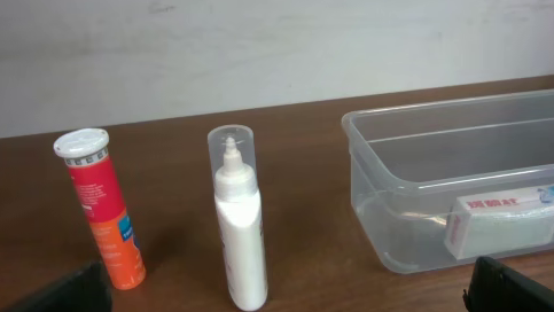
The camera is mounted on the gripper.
* **the spot at [138, 220] distance from lens:** 0.400 m
* **farther one between the spot at [351, 138] and the spot at [147, 181]:** the spot at [147, 181]
* **the spot at [350, 250] or the spot at [517, 147] in front:** the spot at [350, 250]
* **nearer the camera, the spot at [379, 96] or the spot at [5, 18]:** the spot at [5, 18]
